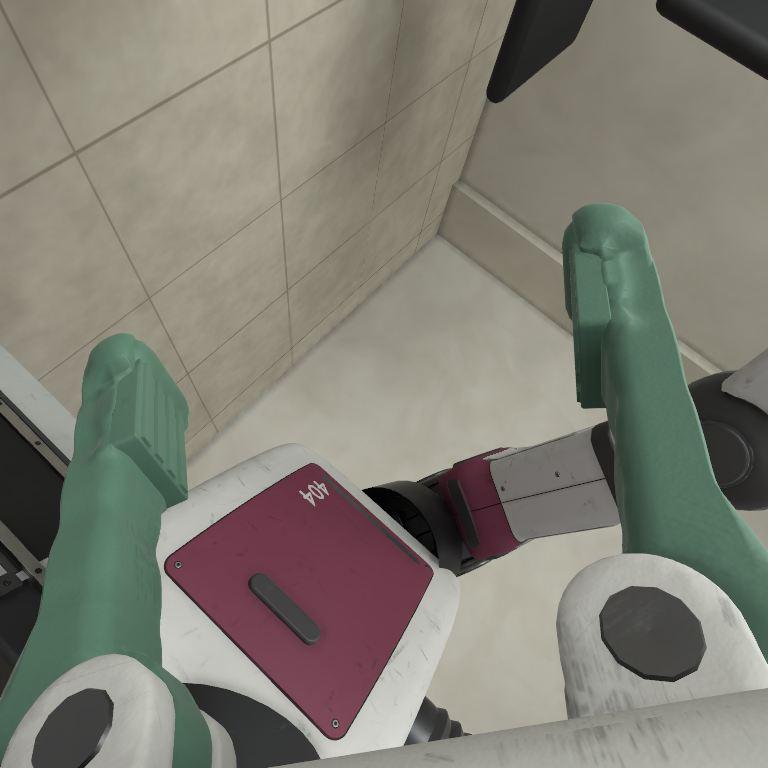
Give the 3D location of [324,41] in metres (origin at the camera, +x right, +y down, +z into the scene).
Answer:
(-0.178, -1.024, 1.591)

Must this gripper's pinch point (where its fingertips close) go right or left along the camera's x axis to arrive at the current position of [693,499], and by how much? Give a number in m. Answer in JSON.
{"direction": "right", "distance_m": 0.044}

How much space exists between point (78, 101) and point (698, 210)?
2.572m

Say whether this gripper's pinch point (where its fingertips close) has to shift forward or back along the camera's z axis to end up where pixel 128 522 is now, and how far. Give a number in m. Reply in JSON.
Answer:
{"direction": "back", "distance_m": 0.038}

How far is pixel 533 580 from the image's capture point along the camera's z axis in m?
2.928

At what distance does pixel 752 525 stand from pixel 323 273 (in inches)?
116.26

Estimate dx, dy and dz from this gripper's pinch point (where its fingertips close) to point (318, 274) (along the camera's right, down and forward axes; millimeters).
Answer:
(-322, -534, 2538)

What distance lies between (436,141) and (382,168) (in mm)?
467

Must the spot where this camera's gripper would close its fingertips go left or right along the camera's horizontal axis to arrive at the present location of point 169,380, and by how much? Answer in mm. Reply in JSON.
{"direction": "left", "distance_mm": 48}

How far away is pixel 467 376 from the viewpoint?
3.380m

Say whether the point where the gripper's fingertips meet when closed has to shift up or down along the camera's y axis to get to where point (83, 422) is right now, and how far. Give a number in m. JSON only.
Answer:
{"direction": "down", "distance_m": 0.024}

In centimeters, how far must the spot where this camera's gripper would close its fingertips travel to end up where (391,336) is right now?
330.5

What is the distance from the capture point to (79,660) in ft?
0.232

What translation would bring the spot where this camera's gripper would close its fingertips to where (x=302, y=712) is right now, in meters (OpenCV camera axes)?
(-0.036, 0.189, 0.144)

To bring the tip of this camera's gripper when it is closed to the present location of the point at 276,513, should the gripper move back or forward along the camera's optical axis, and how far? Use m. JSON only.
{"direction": "forward", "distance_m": 0.237}

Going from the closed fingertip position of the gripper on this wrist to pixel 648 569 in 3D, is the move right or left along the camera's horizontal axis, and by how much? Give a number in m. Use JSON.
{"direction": "right", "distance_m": 0.035}

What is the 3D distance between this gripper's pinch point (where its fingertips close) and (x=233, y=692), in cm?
20.9

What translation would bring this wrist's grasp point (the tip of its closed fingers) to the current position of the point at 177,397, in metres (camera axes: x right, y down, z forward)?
(-0.047, 0.020, 0.003)

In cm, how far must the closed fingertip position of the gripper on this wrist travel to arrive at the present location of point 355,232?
266.5

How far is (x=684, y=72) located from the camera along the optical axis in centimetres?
218.3
